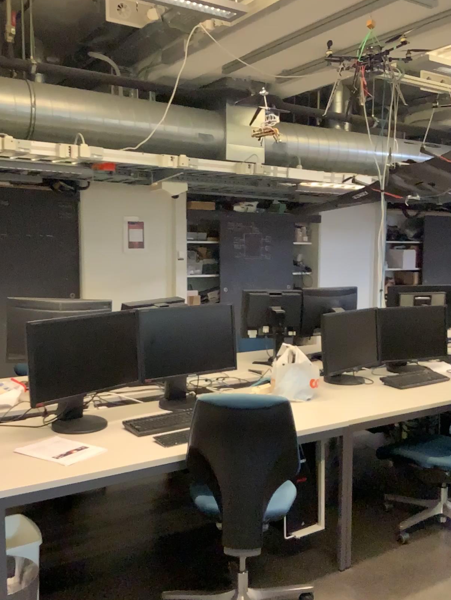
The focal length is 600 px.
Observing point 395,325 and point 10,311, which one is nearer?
point 10,311

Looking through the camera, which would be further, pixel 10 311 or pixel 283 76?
pixel 283 76

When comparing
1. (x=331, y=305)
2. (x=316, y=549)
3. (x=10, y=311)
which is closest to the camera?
(x=316, y=549)

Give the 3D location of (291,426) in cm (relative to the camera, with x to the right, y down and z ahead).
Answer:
(25, 47, 225)

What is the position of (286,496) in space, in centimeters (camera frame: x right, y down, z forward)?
(25, 80, 244)

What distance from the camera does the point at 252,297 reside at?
4296 millimetres

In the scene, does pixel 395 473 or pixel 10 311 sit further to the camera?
pixel 395 473

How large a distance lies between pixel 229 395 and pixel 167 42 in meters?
2.84

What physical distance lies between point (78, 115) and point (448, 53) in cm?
246

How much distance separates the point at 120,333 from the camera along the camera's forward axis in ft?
9.16

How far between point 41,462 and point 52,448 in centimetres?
15

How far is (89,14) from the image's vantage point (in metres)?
4.18

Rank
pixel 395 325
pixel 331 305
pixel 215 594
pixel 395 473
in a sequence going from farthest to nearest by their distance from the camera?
pixel 331 305 → pixel 395 325 → pixel 395 473 → pixel 215 594

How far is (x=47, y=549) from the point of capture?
297 cm

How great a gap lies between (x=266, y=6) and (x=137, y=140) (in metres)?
1.39

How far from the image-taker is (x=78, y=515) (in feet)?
11.2

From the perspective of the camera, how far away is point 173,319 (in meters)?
3.01

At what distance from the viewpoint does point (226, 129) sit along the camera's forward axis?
483 centimetres

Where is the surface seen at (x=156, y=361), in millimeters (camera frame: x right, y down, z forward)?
(-337, 304, 2935)

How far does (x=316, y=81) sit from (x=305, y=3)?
1.45 meters

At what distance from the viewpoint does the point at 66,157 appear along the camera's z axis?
4292mm

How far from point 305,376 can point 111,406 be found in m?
1.07

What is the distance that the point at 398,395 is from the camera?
338 cm
